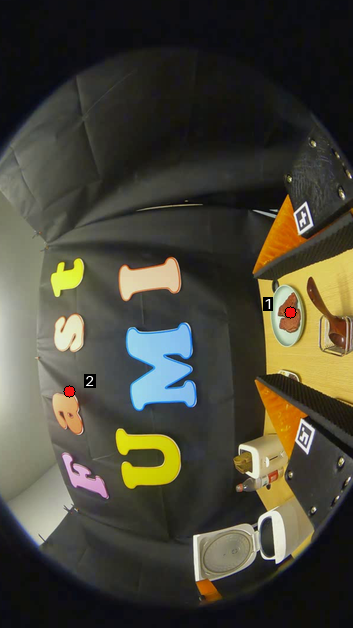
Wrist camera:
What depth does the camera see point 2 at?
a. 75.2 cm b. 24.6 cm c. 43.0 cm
a
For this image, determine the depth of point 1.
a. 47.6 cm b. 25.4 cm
a
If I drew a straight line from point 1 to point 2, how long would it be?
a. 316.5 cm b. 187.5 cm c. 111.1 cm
c
